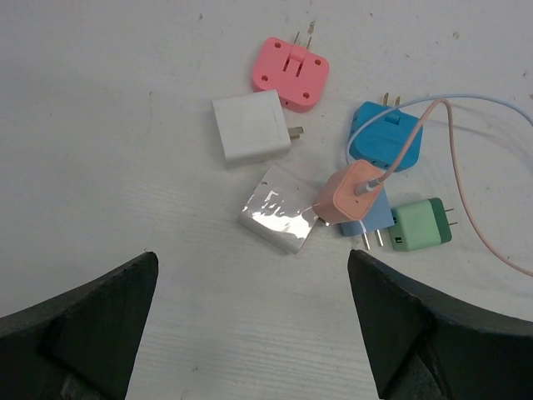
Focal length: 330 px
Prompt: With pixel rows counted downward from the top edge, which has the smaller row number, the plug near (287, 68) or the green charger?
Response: the plug

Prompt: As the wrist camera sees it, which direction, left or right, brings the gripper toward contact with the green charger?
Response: right

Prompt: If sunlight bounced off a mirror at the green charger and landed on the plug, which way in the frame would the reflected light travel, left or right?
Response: left

